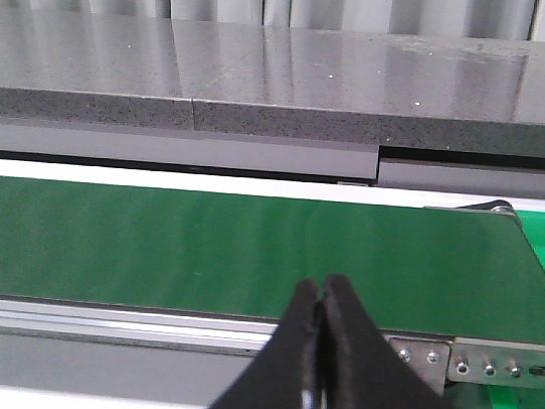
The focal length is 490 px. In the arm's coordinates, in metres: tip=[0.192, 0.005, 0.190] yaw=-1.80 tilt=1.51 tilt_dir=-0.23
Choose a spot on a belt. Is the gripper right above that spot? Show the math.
Belt: at (250, 253)
Spot straight below the gripper: below the picture
Error right in the picture ≈ -0.050 m
Error up in the picture ≈ 0.199 m
Picture right, in the arm's axes = (cos(yaw), sin(yaw)) = (cos(-1.80), sin(-1.80)) = (-0.227, -0.974)
Picture up, in the arm's axes = (-sin(yaw), cos(yaw)) = (0.974, -0.227)
Move = error right × picture right + error up × picture up = -0.050 × (-0.227, -0.974) + 0.199 × (0.974, -0.227) = (0.205, 0.004) m
Target = tip + move = (0.192, 0.005) + (0.205, 0.004) = (0.397, 0.009) m
Length of the move = √(0.205² + 0.004²) = 0.205 m
Lined up (within 0.02 m)? 0.205 ≥ 0.02, so no
